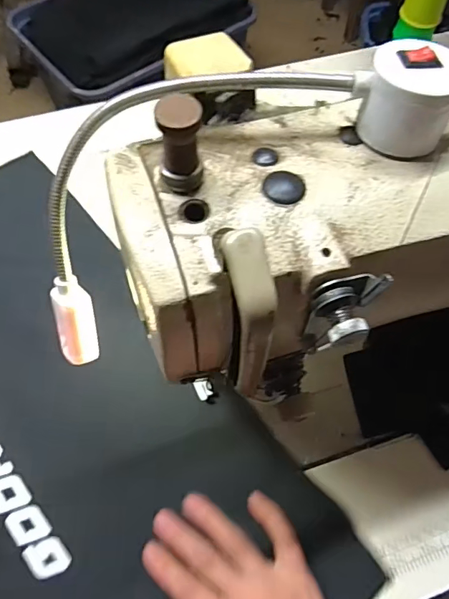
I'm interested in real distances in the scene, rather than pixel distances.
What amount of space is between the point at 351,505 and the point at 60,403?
0.772ft

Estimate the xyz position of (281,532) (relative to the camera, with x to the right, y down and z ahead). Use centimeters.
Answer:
(4.0, 16.2, 32.6)

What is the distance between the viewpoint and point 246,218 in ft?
0.581

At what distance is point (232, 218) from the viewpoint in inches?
6.94

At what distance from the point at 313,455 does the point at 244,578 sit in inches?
4.21

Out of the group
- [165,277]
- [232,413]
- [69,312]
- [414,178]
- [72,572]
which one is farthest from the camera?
[232,413]

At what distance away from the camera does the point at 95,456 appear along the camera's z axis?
35.5 centimetres

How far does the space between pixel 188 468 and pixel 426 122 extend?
0.923 feet

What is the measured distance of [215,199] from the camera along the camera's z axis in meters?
0.180

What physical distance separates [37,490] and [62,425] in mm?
48

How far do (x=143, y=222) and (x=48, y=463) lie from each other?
253 mm

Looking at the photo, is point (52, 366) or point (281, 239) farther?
point (52, 366)

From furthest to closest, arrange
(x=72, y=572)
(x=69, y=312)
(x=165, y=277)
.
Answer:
(x=72, y=572) → (x=69, y=312) → (x=165, y=277)

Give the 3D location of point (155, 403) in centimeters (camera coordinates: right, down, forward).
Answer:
(-5.3, 8.1, 37.0)

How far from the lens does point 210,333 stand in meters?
0.219

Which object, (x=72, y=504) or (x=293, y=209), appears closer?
(x=293, y=209)

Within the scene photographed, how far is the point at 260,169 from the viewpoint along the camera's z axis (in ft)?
0.621

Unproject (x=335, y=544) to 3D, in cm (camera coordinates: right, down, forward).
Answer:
(8.1, 17.8, 34.0)

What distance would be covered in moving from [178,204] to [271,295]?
0.057 m

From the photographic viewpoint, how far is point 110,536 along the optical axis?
335 mm

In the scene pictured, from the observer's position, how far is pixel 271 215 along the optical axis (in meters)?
0.178

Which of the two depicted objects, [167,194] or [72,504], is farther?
[72,504]

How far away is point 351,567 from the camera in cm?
33.3
